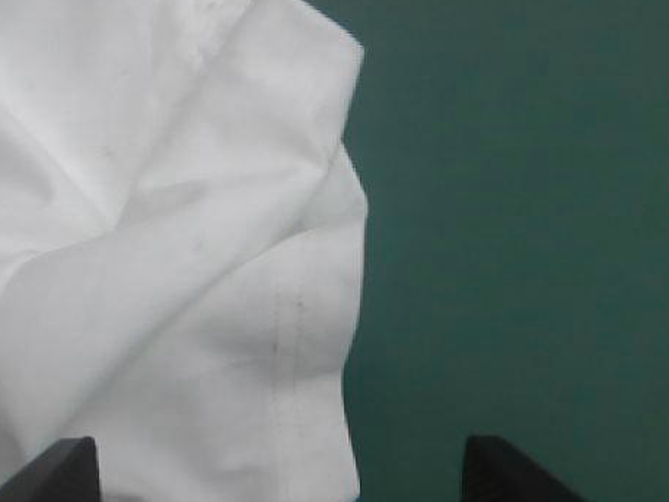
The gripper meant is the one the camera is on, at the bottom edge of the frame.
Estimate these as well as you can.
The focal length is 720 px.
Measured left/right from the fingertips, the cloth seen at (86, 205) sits 5.8 centimeters left.
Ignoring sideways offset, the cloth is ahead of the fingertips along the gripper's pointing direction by 11.8 centimeters.
